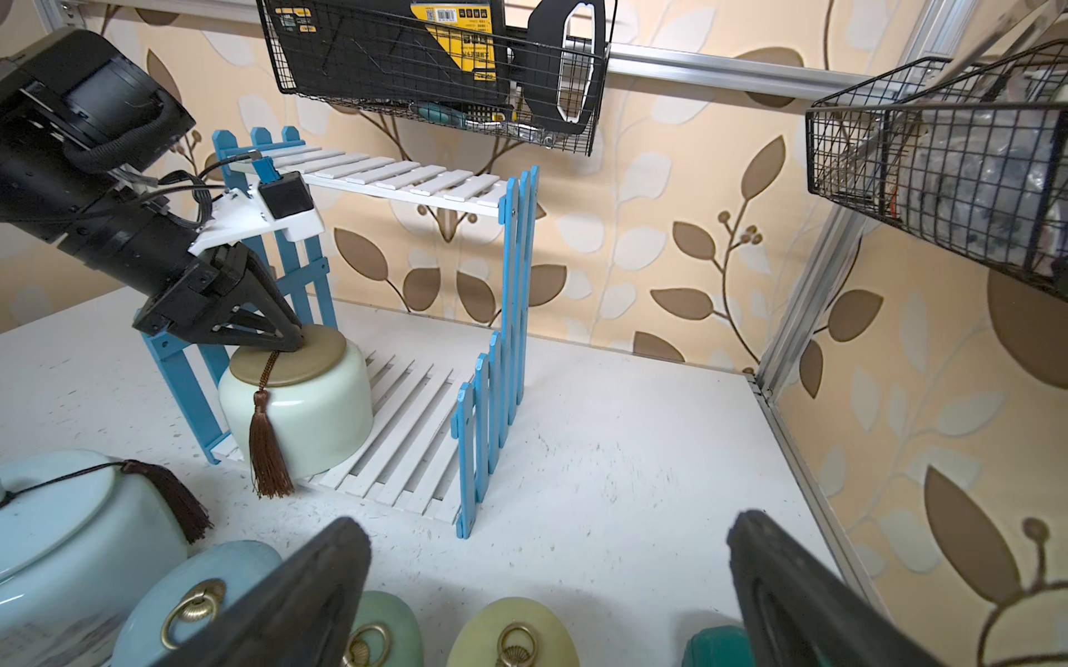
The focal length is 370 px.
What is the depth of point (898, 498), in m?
0.397
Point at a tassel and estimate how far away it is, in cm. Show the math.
Pixel: (272, 482)
Edge pixels: (261, 377), (274, 496)
Size in the image = √((274 − 261)² + (496 − 377)²) = 120 px
Physical size ≈ 11.1 cm
Distance = focal length × physical size / size in the image = 370 × 11.1 / 120 = 34.2 cm
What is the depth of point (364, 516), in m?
0.374
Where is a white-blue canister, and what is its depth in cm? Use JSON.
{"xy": [209, 582], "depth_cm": 23.8}
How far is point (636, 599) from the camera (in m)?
0.339
